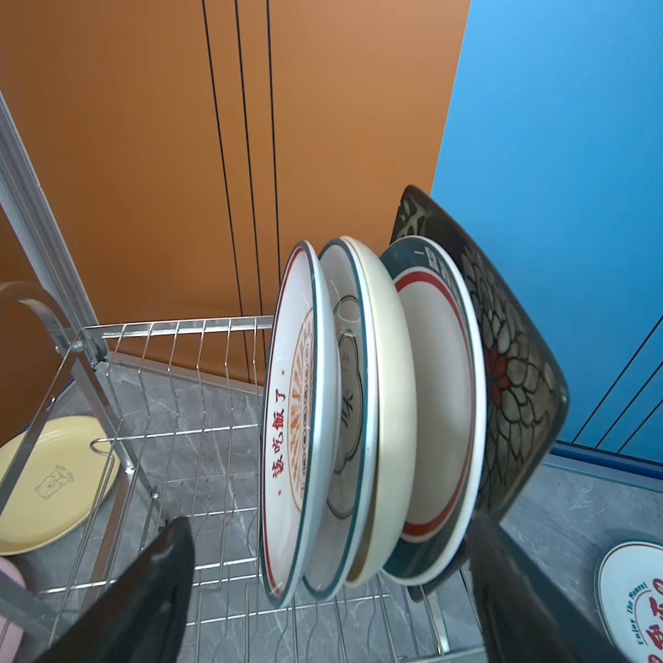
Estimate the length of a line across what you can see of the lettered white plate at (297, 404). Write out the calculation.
Actual size ≈ 16.1 cm
Edges: (275, 606), (320, 267)
Size in pixels = √((320 − 275)² + (606 − 267)²) = 342 px
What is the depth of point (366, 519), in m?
0.16
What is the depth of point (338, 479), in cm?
17.7
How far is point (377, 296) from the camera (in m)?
0.17
